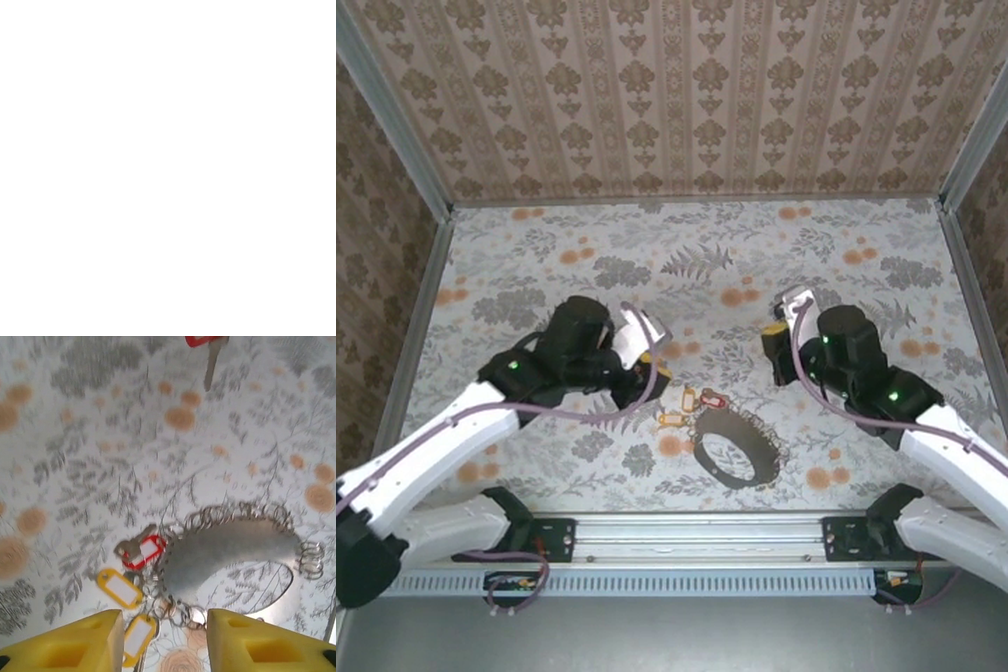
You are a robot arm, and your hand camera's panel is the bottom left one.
- How far is the keys at pixel column 143, row 551 displaced sideways from the gripper fingers in cm? Number only. Positive means right.
= -1.9
- Approach-axis distance from fingertips to the keys at pixel column 143, row 551, please. Give it in cm. Number only.
= 18.4
